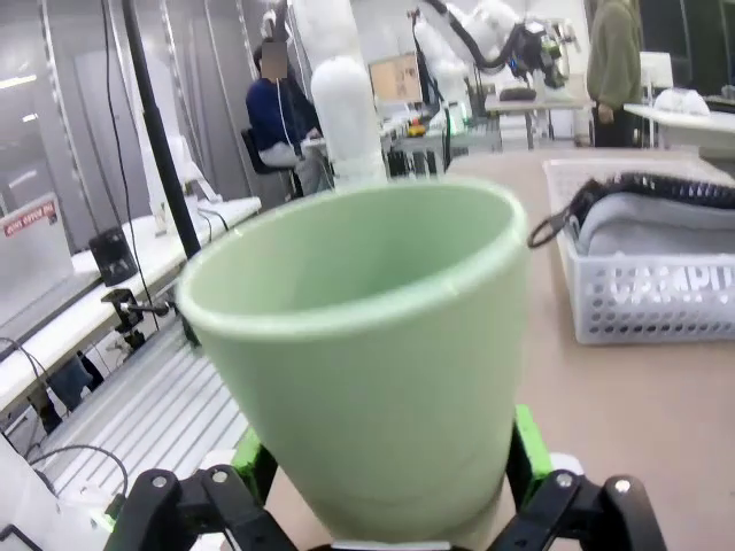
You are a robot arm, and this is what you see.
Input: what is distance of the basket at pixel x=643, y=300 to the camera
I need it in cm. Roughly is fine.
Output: 25 centimeters.
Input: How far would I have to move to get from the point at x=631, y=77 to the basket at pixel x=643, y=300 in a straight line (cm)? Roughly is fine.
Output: 219 centimeters.
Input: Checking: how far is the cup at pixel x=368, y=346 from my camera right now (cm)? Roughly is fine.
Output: 7 centimeters.
